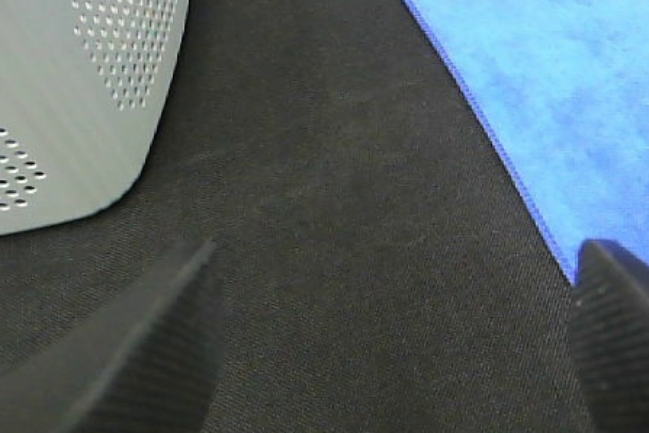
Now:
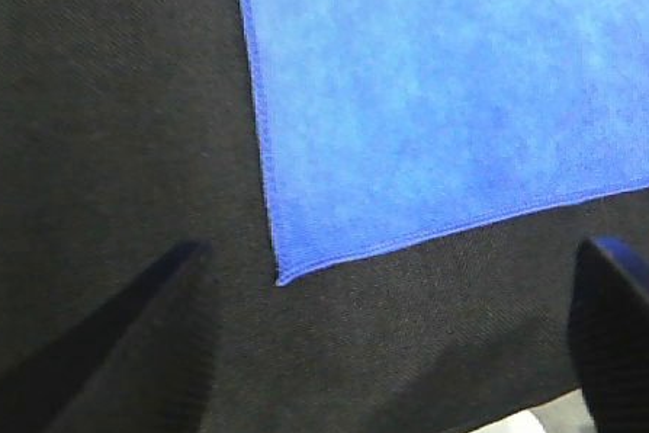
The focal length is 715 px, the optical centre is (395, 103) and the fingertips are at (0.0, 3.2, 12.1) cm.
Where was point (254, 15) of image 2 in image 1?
[498, 137]
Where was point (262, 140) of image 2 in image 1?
[532, 212]
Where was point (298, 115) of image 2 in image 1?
[553, 189]
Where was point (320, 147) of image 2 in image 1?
[580, 205]
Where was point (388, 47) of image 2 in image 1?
[607, 125]
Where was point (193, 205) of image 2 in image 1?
[500, 266]
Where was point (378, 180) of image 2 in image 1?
[639, 217]
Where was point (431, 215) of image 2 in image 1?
out of view
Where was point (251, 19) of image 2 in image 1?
[497, 140]
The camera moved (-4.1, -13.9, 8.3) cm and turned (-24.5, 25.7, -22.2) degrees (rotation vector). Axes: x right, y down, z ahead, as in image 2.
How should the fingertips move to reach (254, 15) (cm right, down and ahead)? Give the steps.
Match in image 1: (498, 137)
Lens distortion: small
Without the rotation = (498, 137) rotated by (24.5, -25.7, 22.2) degrees = (211, -211)
Disparity in y = -211 - 15 = -226 px
Pixels from centre = -211 - 103 = -314 px
Depth = (focal length · move down - pixels from centre · move ahead) / disparity = (715 · (-13.9) - (-314) · 8.3) / (-226) = (-9938.5 - (-2606.2)) / (-226) = -7332.3 / (-226) = 32.4 cm
Right of the camera = (x - centre x) · depth / focal length = (254 - 395) · 32.4 / 715 = -6.4 cm
Down from the camera = (y - centre y) · depth / focal length = (15 - 103) · 32.4 / 715 = -4.0 cm
Offset = (right, down, depth) - fingertips = (-6.4, -4.0, 32.4) - (0.0, 3.2, 12.1) = (-6.4, -7.2, 20.3) cm
Between the fingers? no
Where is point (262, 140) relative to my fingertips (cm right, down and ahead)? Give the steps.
Match in image 1: (532, 212)
Lens distortion: small
Without the rotation = (532, 212) rotated by (24.5, -25.7, 22.2) degrees = (216, -118)
Disparity in y = -118 - 140 = -258 px
Pixels from centre = -118 - 103 = -221 px
Depth = (focal length · move down - pixels from centre · move ahead) / disparity = (715 · (-13.9) - (-221) · 8.3) / (-258) = (-9938.5 - (-1834.3)) / (-258) = -8104.2 / (-258) = 31.4 cm
Right of the camera = (x - centre x) · depth / focal length = (262 - 395) · 31.4 / 715 = -5.8 cm
Down from the camera = (y - centre y) · depth / focal length = (140 - 103) · 31.4 / 715 = 1.6 cm
Offset = (right, down, depth) - fingertips = (-5.8, 1.6, 31.4) - (0.0, 3.2, 12.1) = (-5.8, -1.6, 19.3) cm
Between the fingers? no
